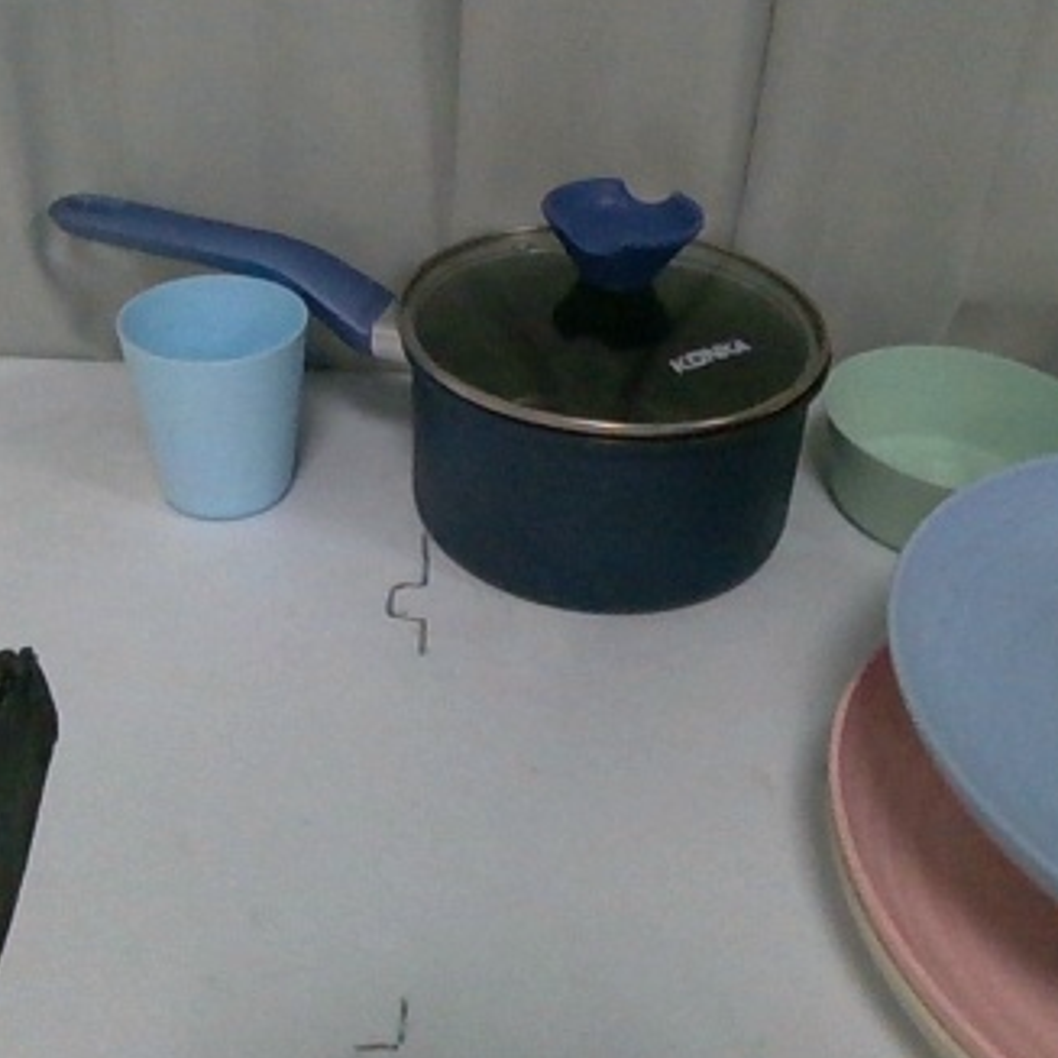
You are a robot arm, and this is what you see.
Edge to edge, the blue cup spans 2.5 inches.
The z-distance from the camera to the blue cup is 19.9 inches.
As far as I can tell, the saucepan is 18.6 inches from the camera.
The physical length of the blue cup comes to roughly 4.1 inches.
Straight-line distance, the green bowl seen at (926, 418) to the blue cup seen at (192, 386): 13.6 inches.
